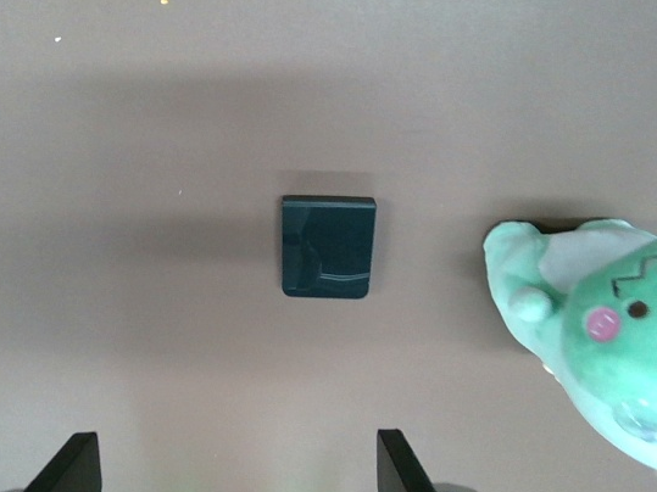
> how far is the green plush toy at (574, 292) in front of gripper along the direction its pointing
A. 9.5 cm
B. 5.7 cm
A.
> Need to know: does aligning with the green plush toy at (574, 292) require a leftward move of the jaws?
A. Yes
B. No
B.
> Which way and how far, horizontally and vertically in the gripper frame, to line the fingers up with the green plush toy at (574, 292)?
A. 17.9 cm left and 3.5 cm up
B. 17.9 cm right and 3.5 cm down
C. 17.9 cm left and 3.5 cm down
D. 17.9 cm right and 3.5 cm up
D.
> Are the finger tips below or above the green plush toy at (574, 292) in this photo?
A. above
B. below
B.
